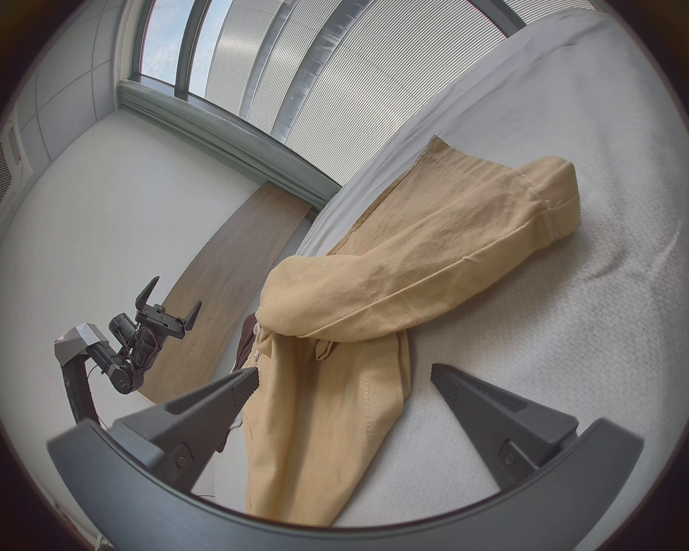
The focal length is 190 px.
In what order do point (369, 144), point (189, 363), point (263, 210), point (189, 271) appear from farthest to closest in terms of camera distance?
point (263, 210) > point (369, 144) > point (189, 271) > point (189, 363)

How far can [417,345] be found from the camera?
0.312 ft

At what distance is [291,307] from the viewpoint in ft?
0.40

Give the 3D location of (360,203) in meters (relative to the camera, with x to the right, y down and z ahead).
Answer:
(0.036, -0.159, 0.391)

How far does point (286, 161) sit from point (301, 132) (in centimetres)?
21.5

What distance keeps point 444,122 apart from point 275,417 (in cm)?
46.8

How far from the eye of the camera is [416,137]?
1.093ft

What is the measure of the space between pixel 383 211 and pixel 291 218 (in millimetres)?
1101

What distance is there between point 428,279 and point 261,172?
1444 millimetres

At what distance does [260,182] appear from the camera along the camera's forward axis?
1.24 m

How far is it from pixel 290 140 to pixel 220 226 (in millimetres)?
734

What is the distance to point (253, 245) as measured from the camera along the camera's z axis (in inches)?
40.56

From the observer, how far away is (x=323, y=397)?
12.9 centimetres

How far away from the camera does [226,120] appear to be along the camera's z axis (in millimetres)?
871

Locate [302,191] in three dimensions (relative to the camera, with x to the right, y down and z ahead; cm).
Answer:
(-29.3, -59.6, 122.1)

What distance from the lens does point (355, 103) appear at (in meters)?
0.79

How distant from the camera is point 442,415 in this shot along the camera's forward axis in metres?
0.06

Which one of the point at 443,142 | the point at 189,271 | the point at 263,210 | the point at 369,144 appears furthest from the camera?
the point at 263,210

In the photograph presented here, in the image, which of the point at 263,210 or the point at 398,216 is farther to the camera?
the point at 263,210

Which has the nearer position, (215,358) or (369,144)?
(215,358)

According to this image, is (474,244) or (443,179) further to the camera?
(443,179)

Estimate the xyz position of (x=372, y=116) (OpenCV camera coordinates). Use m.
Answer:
(0.154, -0.870, 0.820)

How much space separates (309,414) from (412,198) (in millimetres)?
233
